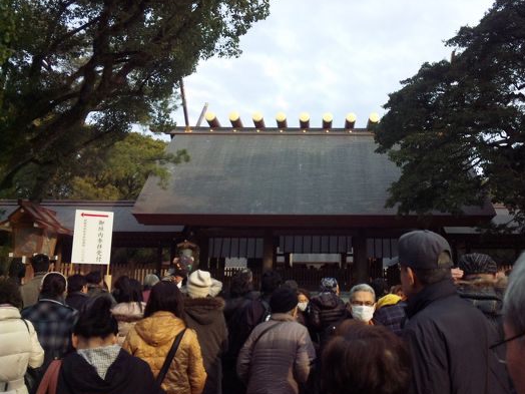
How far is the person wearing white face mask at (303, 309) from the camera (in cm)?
531.2
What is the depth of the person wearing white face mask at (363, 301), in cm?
448.8
